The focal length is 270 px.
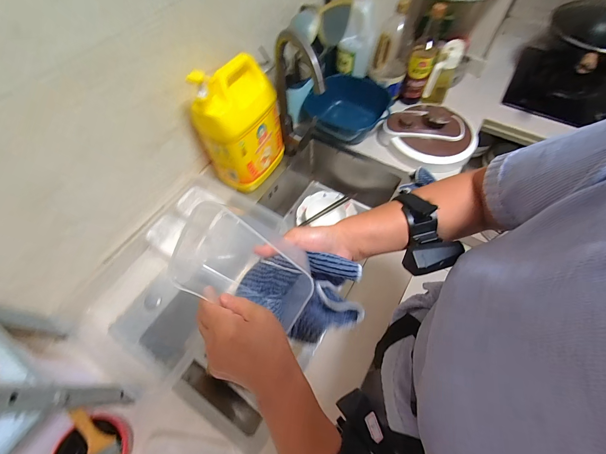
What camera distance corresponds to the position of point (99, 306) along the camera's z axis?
62.6 cm

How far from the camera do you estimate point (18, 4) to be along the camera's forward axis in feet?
1.12

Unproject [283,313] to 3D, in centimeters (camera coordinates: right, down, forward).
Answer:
(-2.3, 10.2, 32.2)

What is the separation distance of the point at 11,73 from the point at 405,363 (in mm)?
676

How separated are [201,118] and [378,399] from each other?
700 millimetres

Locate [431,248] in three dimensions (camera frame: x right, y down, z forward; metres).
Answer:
(0.155, 0.026, 0.326)

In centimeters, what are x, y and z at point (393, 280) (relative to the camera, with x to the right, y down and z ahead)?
(20.0, 11.7, 59.7)

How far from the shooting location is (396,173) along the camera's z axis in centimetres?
78.3

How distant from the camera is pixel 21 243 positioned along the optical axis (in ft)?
1.52

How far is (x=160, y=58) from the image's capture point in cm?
52.3

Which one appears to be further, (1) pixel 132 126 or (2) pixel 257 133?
(2) pixel 257 133

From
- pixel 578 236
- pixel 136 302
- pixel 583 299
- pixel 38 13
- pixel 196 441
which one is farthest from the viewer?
pixel 136 302

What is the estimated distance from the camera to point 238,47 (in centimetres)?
66.5

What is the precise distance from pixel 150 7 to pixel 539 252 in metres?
0.64

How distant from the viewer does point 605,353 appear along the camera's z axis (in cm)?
14.6

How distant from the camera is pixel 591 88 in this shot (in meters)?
0.85

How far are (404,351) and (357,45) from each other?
0.84m

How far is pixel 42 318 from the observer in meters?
0.52

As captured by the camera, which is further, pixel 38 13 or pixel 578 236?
pixel 38 13

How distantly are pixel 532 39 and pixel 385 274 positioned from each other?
1179mm

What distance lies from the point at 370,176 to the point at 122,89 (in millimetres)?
743

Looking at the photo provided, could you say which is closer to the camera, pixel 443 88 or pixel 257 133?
pixel 257 133

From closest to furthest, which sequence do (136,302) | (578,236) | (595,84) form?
(578,236) < (136,302) < (595,84)
